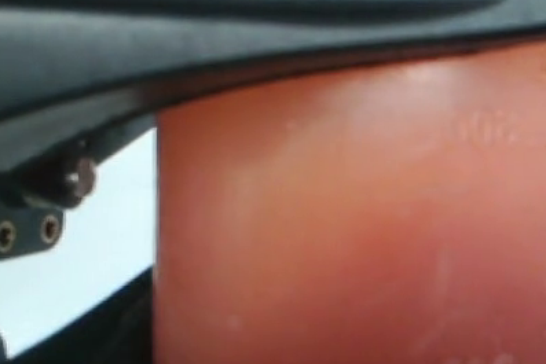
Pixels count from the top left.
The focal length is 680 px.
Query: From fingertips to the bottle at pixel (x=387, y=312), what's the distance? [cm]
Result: The gap is 4.7 centimetres.
